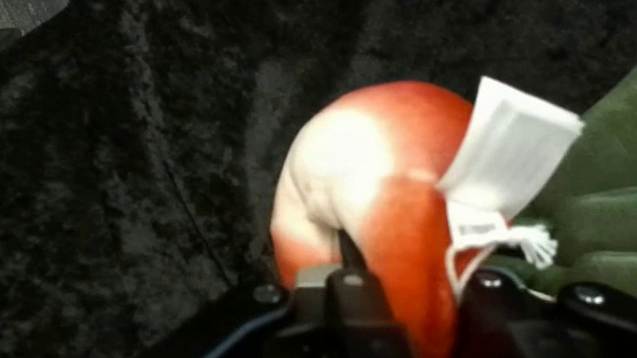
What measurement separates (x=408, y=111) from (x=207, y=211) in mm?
89

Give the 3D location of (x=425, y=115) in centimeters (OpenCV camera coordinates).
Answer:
(2.8, -1.7, 15.9)

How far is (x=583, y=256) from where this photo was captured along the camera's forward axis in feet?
0.62

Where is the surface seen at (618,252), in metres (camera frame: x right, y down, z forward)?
(0.090, 0.022, 0.188)

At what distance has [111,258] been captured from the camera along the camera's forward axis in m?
0.21

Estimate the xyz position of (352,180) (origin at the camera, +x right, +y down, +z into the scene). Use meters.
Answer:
(0.009, 0.000, 0.153)

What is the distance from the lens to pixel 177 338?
105 mm

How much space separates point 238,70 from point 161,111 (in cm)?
3.3

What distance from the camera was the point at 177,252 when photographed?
8.33 inches

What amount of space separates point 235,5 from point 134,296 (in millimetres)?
115

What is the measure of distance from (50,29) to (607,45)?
208mm

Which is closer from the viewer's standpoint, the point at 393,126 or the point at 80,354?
the point at 393,126

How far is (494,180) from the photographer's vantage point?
14.5 cm

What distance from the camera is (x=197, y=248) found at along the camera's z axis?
0.694ft

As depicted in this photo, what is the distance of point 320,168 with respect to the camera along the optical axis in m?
0.16

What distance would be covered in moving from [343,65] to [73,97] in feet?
0.34

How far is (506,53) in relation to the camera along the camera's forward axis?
0.22m

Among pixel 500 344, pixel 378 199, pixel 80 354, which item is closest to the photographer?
pixel 500 344

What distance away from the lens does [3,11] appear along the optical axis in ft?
3.72

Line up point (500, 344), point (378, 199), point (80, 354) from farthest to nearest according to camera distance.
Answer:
point (80, 354), point (378, 199), point (500, 344)

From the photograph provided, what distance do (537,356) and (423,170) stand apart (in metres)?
0.06

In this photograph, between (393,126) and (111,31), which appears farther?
(111,31)
